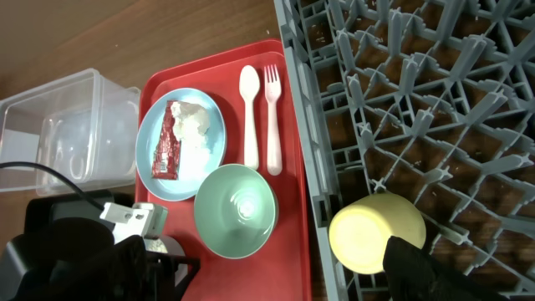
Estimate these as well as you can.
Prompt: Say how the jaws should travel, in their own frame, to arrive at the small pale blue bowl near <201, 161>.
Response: 10.2 cm to the left, 12.4 cm down, 31.0 cm forward.

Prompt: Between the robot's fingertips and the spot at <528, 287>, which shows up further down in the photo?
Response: The spot at <528, 287>.

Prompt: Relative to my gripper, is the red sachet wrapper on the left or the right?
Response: Left.

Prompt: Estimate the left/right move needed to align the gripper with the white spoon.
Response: 2.6 cm to the left.

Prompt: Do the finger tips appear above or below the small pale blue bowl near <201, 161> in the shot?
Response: Below.

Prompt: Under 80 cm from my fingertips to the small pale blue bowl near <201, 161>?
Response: Yes.

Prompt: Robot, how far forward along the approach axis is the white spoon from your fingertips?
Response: 34.3 cm.

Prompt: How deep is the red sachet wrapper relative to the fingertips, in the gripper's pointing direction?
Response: 33.5 cm.

